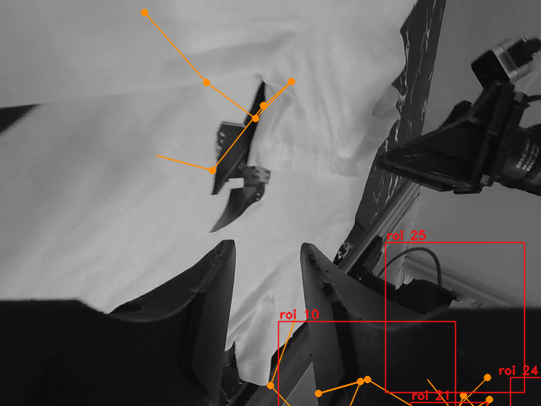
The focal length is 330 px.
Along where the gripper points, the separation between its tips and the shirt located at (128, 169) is 4.3 centimeters.
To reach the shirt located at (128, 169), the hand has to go left.
